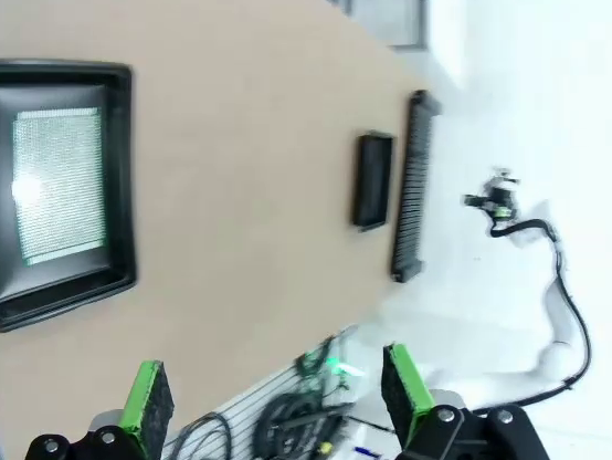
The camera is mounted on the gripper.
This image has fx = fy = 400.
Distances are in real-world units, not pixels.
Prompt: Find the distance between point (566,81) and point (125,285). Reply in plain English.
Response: The distance from point (566,81) to point (125,285) is 216.7 cm.

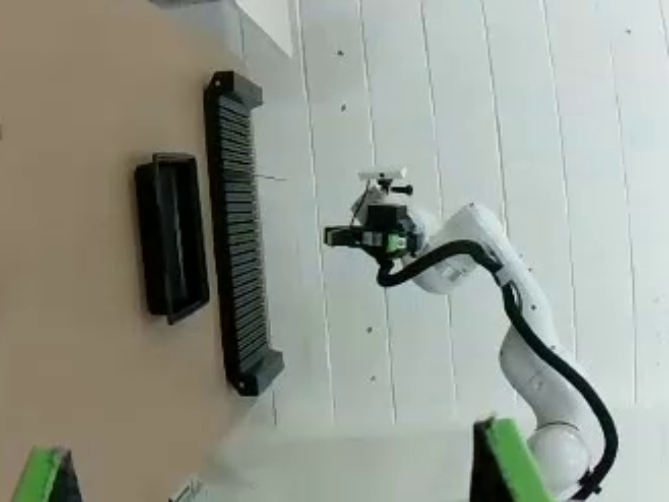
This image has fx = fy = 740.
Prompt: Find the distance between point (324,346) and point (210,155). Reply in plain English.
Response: The distance from point (324,346) to point (210,155) is 135.3 cm.

